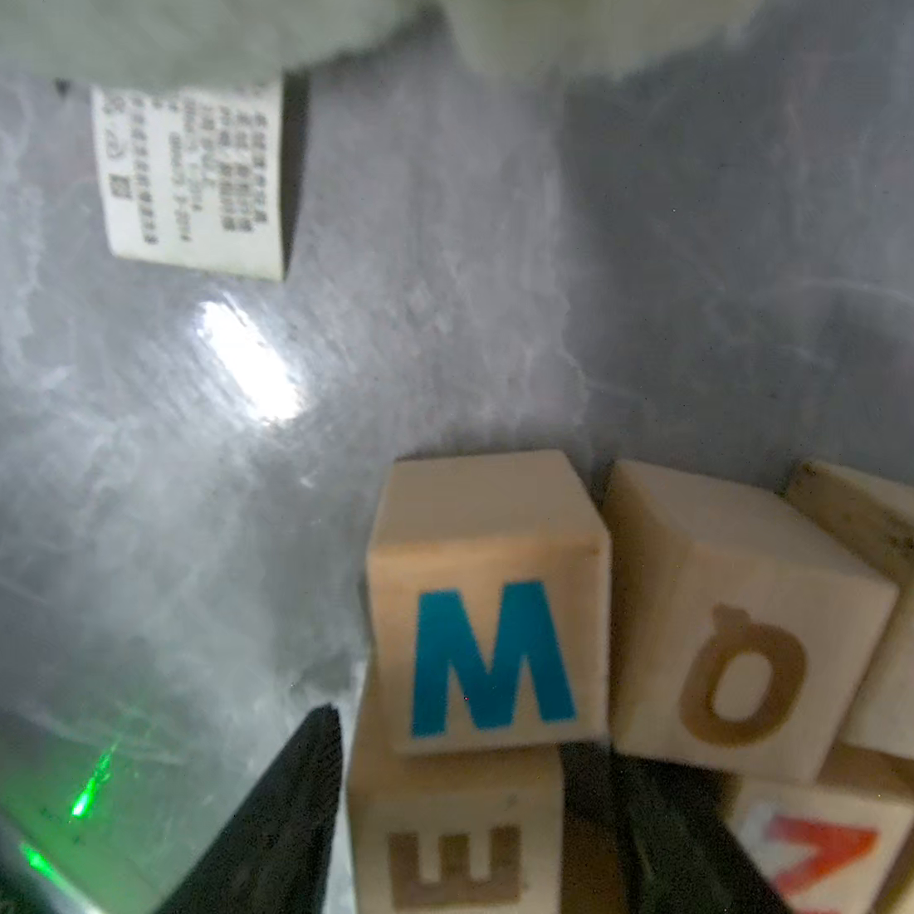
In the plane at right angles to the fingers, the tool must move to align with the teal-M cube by 0.1 cm right and 3.9 cm up.
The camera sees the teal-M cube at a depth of 6.6 cm.
